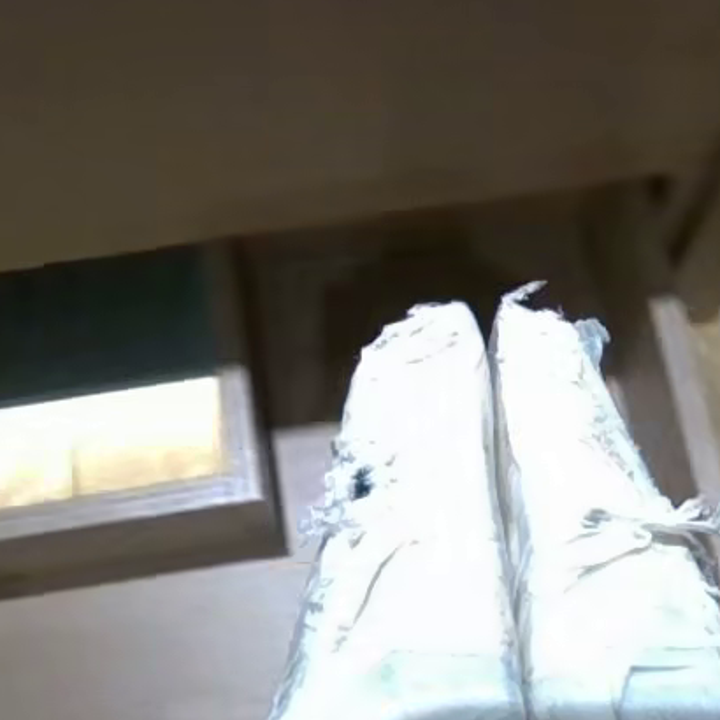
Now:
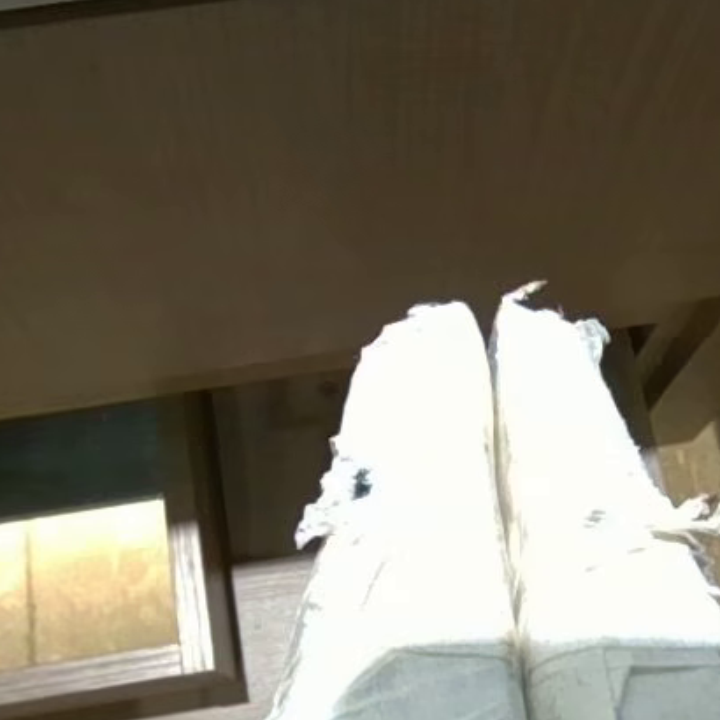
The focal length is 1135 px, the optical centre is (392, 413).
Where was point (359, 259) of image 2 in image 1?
[398, 52]
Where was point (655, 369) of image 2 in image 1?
[683, 219]
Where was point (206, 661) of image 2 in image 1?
[251, 492]
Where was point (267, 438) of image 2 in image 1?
[307, 311]
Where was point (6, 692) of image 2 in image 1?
[64, 518]
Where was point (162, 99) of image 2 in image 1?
out of view
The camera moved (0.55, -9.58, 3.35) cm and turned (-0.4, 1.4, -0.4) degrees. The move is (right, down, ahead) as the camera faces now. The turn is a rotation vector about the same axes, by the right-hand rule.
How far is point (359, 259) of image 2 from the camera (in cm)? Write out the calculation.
In image 1: (398, 52)
Lens distortion: small
Corrected for the turn = (398, 52) rotated by (0.4, -1.4, 0.4) degrees = (373, 43)
Parallax in y = 43 − 259 = -216 px
Pixels from centre = 43 − 413 = -370 px
Depth = (focal length × move down − pixels from centre × move ahead) / parallax = (1135 × (-9.58) − (-370) × 3.35) / (-216) = (-10873.3 − (-1239.5)) / (-216) = -9633.8 / (-216) = 44.6 cm
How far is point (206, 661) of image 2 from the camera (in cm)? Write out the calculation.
In image 1: (251, 492)
Lens distortion: small
Corrected for the turn = (251, 492) rotated by (0.4, -1.4, 0.4) degrees = (222, 483)
Parallax in y = 483 − 661 = -178 px
Pixels from centre = 483 − 413 = 70 px
Depth = (focal length × move down − pixels from centre × move ahead) / parallax = (1135 × (-9.58) − 70 × 3.35) / (-178) = (-10873.3 − 234.5) / (-178) = -11107.8 / (-178) = 62.4 cm
